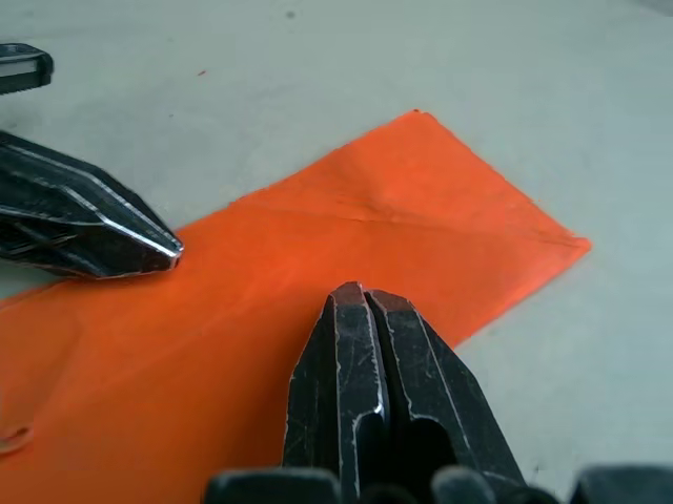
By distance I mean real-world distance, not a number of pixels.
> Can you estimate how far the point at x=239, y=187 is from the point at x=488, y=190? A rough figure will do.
About 0.08 m
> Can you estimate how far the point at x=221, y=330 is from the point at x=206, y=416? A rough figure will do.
About 0.02 m
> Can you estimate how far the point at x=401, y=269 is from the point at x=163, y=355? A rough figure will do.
About 0.06 m
